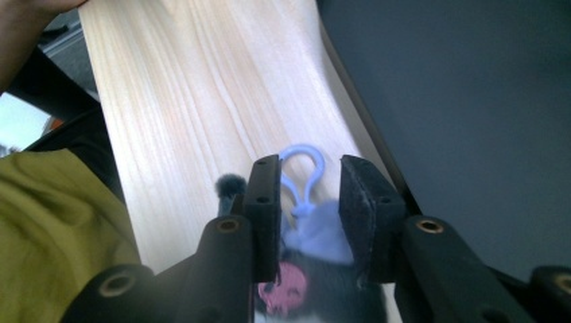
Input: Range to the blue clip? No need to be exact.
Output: 16 cm
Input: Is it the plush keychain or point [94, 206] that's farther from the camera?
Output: point [94, 206]
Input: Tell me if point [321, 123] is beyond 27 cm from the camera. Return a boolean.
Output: false
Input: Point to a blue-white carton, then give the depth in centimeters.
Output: no blue-white carton visible
